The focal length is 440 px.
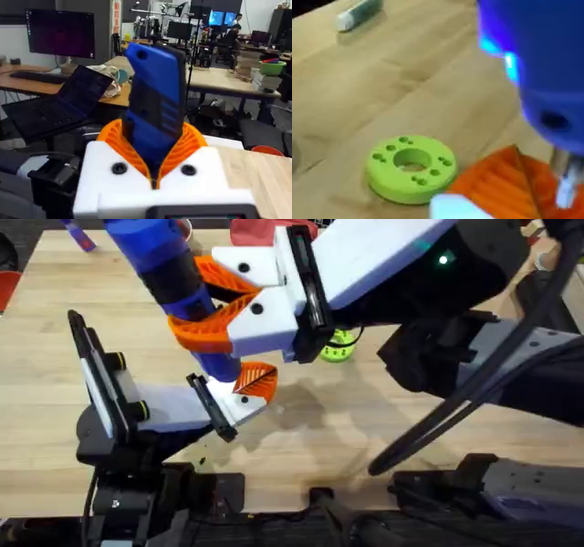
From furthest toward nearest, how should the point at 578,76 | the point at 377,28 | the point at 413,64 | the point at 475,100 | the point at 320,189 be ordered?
the point at 377,28 → the point at 413,64 → the point at 475,100 → the point at 320,189 → the point at 578,76

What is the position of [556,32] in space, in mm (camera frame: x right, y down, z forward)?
(26, -17, 101)

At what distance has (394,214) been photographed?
1.279 ft

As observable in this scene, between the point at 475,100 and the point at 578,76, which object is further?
the point at 475,100

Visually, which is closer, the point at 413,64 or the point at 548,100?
the point at 548,100

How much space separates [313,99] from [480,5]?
46.9 centimetres

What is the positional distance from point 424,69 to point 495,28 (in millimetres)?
528

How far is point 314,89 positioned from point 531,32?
20.07 inches

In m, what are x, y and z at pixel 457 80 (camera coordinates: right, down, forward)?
(0.026, -0.039, 0.614)

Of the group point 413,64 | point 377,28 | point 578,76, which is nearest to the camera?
point 578,76

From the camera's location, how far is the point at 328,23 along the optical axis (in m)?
0.78

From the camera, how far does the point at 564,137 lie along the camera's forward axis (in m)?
0.12

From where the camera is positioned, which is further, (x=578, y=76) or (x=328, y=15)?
(x=328, y=15)

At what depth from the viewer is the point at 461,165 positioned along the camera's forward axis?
17.95 inches

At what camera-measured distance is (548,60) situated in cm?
10.7

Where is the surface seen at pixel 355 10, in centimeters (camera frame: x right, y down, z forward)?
(-14.1, -16.8, 75.9)

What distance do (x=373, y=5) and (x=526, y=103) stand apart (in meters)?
0.72

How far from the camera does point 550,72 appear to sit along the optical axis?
109mm

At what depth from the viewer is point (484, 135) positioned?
505mm

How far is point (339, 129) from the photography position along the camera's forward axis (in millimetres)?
500

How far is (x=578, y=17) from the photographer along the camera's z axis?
97mm

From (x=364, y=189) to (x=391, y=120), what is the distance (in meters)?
0.12

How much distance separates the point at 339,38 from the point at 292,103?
0.688 feet
